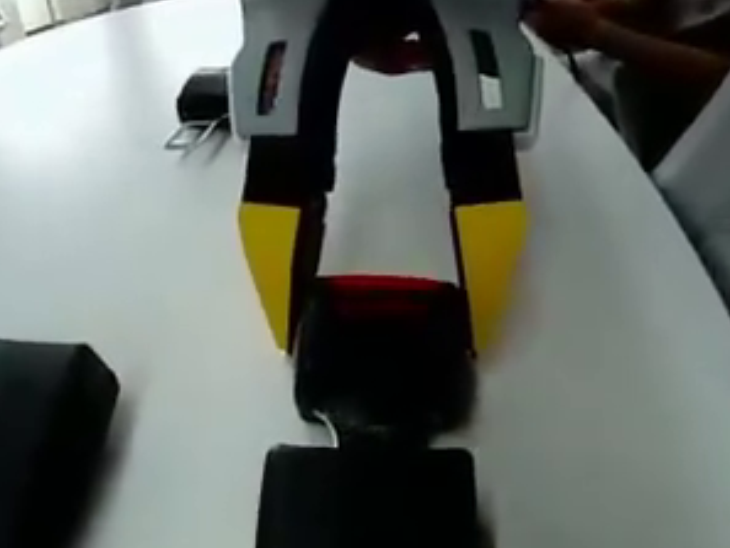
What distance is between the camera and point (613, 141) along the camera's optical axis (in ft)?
0.93

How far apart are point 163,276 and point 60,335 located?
0.161 ft

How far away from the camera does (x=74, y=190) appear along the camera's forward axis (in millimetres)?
254

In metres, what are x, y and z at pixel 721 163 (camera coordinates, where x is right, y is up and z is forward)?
(0.184, 0.067, 0.223)

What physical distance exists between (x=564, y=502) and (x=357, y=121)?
22.4cm

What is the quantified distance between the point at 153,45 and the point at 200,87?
0.690ft

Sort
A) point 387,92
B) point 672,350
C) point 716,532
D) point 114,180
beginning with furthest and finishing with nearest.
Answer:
point 387,92, point 114,180, point 672,350, point 716,532

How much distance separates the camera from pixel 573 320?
0.596ft

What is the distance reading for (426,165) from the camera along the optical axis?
25.2 cm

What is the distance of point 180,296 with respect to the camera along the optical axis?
7.59 inches

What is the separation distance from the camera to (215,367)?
16.8 cm

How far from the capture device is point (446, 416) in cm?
14.3

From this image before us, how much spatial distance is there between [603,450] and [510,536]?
0.04m

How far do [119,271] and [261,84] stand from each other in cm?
10.1

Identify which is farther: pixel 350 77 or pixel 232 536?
pixel 350 77

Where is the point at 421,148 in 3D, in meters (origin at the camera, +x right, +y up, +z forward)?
(0.029, 0.065, 0.264)

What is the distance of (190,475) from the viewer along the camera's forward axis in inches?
5.52

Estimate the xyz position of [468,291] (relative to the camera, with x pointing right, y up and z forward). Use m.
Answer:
(0.031, -0.005, 0.155)

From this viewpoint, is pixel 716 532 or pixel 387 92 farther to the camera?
pixel 387 92

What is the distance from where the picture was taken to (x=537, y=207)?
0.23m

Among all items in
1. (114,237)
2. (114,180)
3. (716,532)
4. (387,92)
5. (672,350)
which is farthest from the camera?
(387,92)

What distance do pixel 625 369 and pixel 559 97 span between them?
0.23 metres
